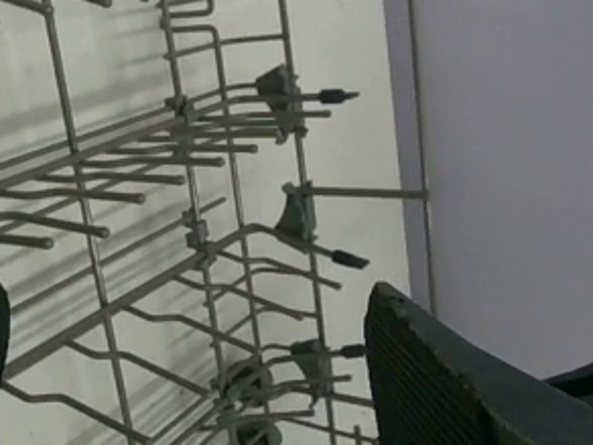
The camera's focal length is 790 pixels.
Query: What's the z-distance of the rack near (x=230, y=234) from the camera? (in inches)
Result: 20.8 in
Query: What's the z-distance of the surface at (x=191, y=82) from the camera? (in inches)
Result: 21.0 in
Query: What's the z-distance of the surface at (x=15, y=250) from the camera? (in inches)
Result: 15.9 in
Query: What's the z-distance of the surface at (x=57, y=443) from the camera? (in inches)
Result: 17.3 in
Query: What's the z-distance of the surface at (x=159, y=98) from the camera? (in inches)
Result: 19.3 in
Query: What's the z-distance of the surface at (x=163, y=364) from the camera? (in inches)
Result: 20.2 in
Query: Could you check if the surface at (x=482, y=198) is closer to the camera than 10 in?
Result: No
